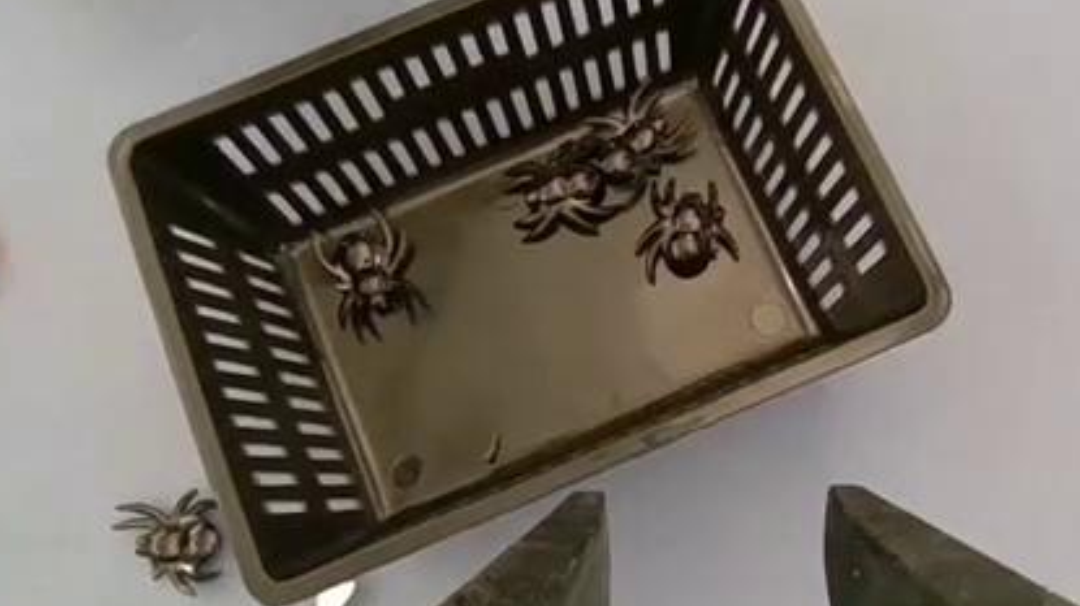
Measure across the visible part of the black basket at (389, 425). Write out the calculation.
Real size ≈ 15.4 cm
Edge pixels: (180, 379), (845, 94)
Size in the image = √((845 - 180)² + (379 - 94)²) = 723 px
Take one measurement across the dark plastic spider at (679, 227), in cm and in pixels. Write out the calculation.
Real size ≈ 2.7 cm
Edge pixels: (664, 185), (697, 276)
Size in the image = √((697 - 664)² + (276 - 185)²) = 97 px
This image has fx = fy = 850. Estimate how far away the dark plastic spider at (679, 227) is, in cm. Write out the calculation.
Distance = focal length × real size / size in the image = 850 × 2.7 / 97 = 23.7 cm
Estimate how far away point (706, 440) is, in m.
0.226
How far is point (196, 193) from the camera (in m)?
0.204
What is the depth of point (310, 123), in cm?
20.2
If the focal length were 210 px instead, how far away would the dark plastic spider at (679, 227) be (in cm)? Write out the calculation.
Distance = focal length × real size / size in the image = 210 × 2.7 / 97 = 5.8 cm
